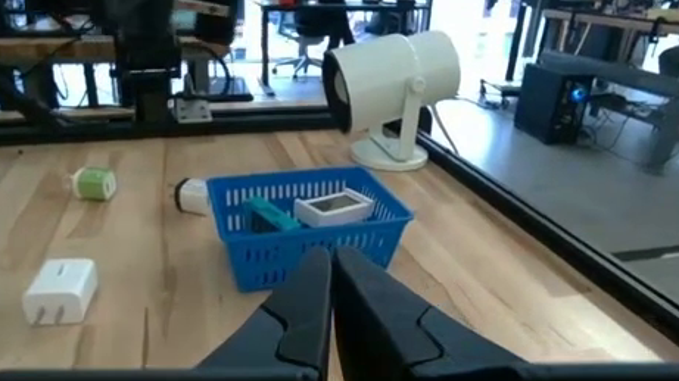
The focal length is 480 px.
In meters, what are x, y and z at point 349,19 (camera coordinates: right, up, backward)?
(0.071, 1.316, -3.710)

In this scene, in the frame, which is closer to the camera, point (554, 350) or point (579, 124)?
point (554, 350)

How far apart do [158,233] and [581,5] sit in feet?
12.790

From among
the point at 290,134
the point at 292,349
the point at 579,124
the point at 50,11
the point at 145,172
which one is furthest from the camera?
the point at 579,124

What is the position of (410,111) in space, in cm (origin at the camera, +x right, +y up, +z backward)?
(8.4, 9.7, -59.2)

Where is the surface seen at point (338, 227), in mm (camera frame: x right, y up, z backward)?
(-2, -28, -364)

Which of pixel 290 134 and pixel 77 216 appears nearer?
pixel 77 216

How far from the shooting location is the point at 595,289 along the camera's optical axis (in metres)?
0.417

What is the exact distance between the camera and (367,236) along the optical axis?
14.93 inches

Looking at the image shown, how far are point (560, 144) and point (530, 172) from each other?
2.086 feet

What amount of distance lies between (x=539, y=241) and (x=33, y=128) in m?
0.651

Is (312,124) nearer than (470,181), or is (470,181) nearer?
(470,181)

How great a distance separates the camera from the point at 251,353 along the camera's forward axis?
0.060 meters

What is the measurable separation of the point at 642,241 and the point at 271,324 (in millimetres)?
2493

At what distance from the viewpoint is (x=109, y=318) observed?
33.5 centimetres

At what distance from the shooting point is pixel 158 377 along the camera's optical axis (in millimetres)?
34

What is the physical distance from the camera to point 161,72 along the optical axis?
656mm

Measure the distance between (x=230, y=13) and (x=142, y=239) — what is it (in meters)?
0.227

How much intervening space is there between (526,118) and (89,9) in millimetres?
3427

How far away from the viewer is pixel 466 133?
11.199 feet

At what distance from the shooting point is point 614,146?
3238 millimetres

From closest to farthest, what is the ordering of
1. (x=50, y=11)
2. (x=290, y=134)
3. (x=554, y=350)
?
(x=554, y=350) → (x=50, y=11) → (x=290, y=134)

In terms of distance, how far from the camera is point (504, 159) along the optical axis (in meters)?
2.982
